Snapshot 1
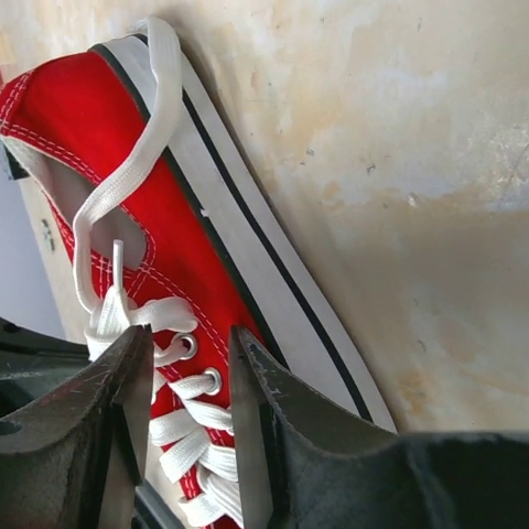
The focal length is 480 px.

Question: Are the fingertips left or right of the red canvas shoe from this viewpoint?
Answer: right

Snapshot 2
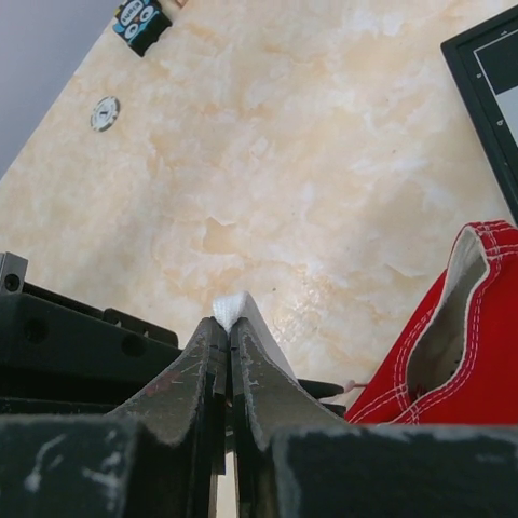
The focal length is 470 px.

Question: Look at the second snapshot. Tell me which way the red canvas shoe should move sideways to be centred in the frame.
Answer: left

